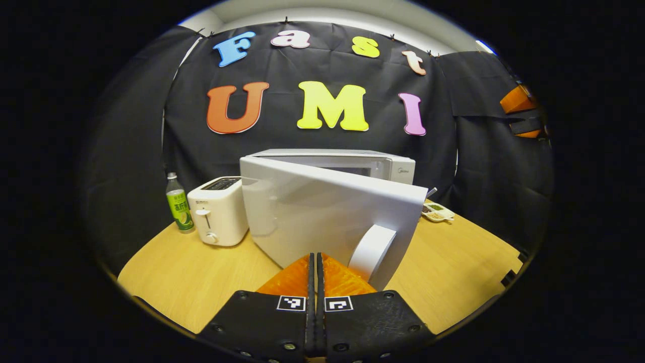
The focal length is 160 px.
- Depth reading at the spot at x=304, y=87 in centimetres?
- 63.6 centimeters from the camera.
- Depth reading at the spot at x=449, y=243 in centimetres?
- 33.5 centimeters from the camera.
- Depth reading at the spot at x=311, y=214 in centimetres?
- 17.5 centimeters from the camera.
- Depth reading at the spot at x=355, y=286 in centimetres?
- 8.4 centimeters from the camera.
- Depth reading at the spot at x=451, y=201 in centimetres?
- 84.8 centimeters from the camera.
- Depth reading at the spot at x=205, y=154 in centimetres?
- 58.0 centimeters from the camera.
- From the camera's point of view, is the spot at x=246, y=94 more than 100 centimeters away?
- no
